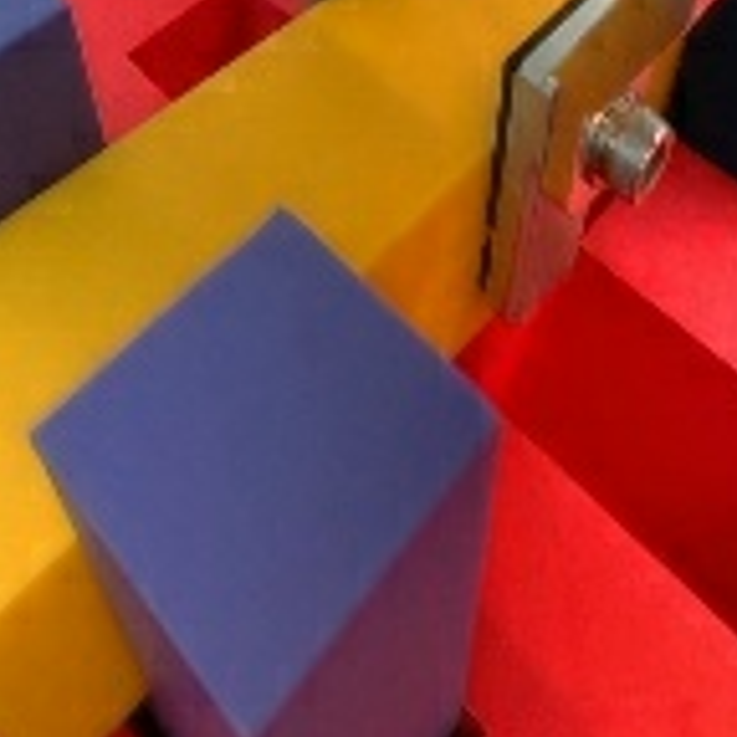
Roughly how far is the spot at pixel column 708, row 104 from the spot at pixel column 698, row 278 in the actual scene? [cm] Round it. Format: JSON Answer: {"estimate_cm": 3}
Say whether the spot at pixel column 365, row 662 sits closer to the lens than the spot at pixel column 708, row 104 does. Format: JSON Answer: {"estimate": true}
Estimate the camera's range to the spot at pixel column 703, row 135. [cm] Round it. Format: JSON Answer: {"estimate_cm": 16}
